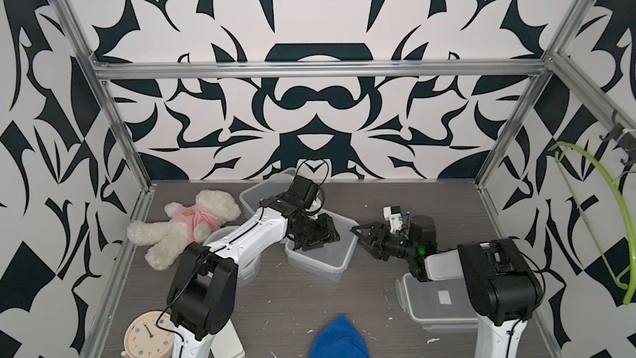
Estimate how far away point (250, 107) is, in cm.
105.3
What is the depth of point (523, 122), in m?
1.054
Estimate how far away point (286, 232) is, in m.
0.716
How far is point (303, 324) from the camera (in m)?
0.909
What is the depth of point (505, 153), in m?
1.147
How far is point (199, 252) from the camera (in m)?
0.555
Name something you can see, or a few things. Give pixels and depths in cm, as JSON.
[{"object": "blue cleaning cloth", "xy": [338, 350], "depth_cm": 83.2}, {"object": "green clothes hanger", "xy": [559, 158], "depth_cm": 88.6}]
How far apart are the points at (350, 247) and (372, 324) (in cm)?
20.8
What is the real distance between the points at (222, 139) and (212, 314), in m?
0.731
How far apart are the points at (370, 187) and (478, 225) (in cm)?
36.3
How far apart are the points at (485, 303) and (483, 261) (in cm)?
7.0
